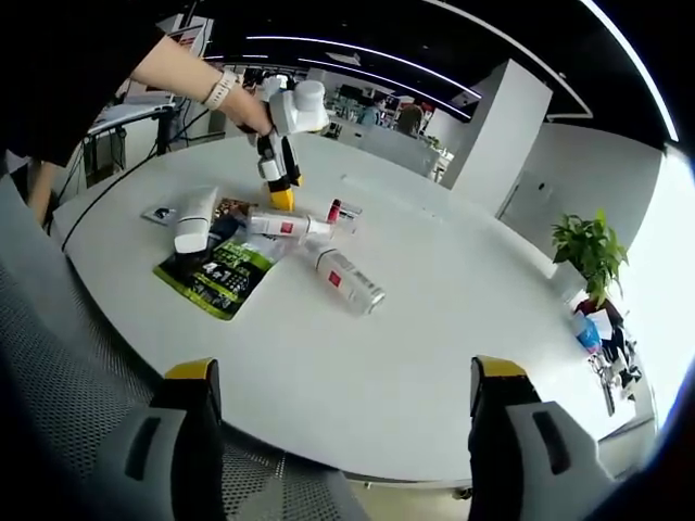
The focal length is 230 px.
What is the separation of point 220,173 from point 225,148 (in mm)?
207

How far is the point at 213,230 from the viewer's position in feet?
0.85

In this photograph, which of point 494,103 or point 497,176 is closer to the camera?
point 494,103

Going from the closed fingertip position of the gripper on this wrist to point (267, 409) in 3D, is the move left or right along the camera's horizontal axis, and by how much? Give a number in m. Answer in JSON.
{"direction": "left", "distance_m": 0.069}

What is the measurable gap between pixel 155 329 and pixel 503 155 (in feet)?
9.76

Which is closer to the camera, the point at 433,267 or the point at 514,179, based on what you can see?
the point at 433,267

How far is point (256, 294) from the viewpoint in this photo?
8.42 inches

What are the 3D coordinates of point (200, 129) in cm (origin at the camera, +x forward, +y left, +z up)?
(264.4, 231.0, 206.1)

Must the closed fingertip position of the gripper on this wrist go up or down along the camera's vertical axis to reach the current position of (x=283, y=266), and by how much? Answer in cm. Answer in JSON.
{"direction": "up", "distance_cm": 4.7}

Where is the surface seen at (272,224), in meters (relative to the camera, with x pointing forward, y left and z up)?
(0.275, 0.093, 0.045)

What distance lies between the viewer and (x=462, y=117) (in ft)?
13.89

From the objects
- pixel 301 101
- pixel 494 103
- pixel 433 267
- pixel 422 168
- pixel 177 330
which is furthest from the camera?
pixel 494 103

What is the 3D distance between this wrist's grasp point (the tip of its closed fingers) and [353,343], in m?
0.08

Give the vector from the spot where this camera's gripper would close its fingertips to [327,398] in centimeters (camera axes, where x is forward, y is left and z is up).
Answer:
(2.9, 2.6, -5.5)

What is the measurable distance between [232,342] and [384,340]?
0.481ft

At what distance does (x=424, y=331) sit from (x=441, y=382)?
0.07 metres

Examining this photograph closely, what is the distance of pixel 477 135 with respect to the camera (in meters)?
1.99

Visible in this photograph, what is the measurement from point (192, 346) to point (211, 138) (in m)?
3.89

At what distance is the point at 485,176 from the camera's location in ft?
7.22

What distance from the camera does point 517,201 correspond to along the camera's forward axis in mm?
2401

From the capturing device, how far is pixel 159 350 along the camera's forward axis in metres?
0.13

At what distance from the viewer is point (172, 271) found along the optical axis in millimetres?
190

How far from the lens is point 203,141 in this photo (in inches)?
103.92

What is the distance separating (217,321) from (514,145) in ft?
9.74

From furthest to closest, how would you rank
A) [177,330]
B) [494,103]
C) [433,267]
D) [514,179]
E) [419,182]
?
[514,179]
[494,103]
[419,182]
[433,267]
[177,330]

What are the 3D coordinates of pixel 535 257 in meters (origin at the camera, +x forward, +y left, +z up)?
(0.807, -0.898, 0.008)

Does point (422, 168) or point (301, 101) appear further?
point (422, 168)
